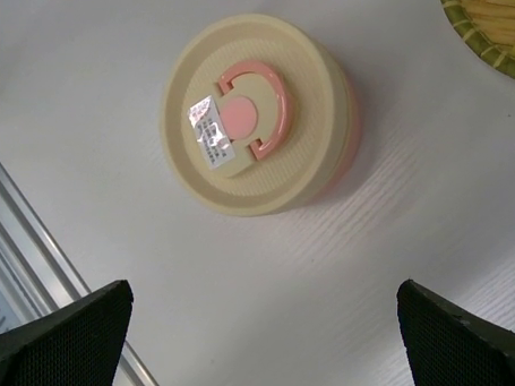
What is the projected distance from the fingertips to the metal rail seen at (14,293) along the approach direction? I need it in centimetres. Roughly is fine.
15 cm
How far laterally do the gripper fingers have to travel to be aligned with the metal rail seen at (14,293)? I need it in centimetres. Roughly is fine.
25 cm to the left
